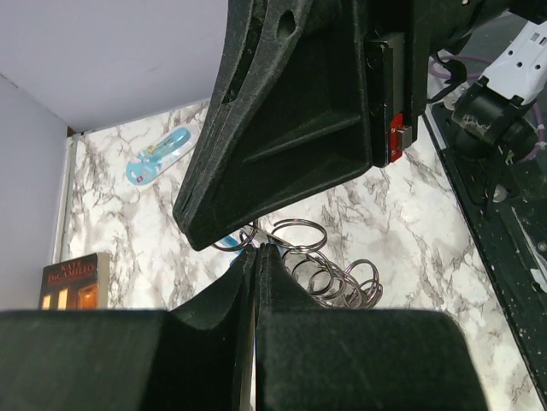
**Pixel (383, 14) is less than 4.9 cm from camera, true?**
No.

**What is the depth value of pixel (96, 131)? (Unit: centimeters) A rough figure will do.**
75 cm.

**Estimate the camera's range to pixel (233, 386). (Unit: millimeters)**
64 mm.

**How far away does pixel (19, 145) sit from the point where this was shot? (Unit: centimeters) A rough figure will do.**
64 cm.

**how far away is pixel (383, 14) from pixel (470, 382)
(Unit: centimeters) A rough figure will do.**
12 cm.

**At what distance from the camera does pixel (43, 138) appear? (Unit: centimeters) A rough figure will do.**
70 cm.

